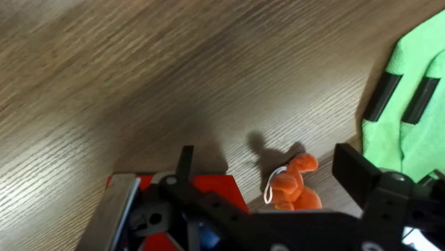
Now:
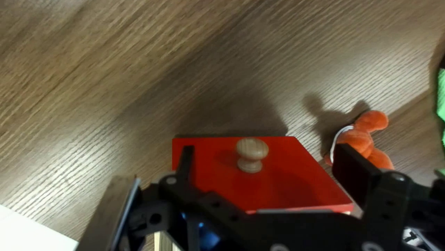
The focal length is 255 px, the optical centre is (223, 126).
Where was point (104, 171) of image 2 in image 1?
[37, 206]
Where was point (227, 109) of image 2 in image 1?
[166, 149]
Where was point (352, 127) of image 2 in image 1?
[285, 167]
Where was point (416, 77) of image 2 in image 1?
[343, 124]
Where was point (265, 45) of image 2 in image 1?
[202, 93]
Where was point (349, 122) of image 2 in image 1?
[285, 162]
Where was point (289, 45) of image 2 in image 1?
[224, 94]
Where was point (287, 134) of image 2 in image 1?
[227, 171]
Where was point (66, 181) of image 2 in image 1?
out of view
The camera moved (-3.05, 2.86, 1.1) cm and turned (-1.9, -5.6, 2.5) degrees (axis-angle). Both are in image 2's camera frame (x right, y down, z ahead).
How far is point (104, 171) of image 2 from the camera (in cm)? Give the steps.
Same point in image 1: (37, 206)
Lens distortion: small
Without the rotation = (37, 206) rotated by (1.9, 5.6, -2.5) degrees = (77, 199)
Disparity in y = 199 - 171 = 28 px
Pixels from centre = 199 - 126 = 73 px
Depth = (focal length · move down - pixels from centre · move ahead) / disparity = (255 · 2.86 - 73 · 1.1) / 28 = (729.3 - 80.3) / 28 = 649 / 28 = 23.2 cm
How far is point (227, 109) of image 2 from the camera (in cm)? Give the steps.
Same point in image 1: (166, 149)
Lens distortion: small
Without the rotation = (166, 149) rotated by (1.9, 5.6, -2.5) degrees = (193, 142)
Disparity in x = 193 - 227 = -34 px
Pixels from centre = 193 - 223 = -30 px
Depth = (focal length · move right - pixels from centre · move ahead) / disparity = (255 · (-3.05) - (-30) · 1.1) / (-34) = (-777.75 - (-33)) / (-34) = -744.75 / (-34) = 21.9 cm
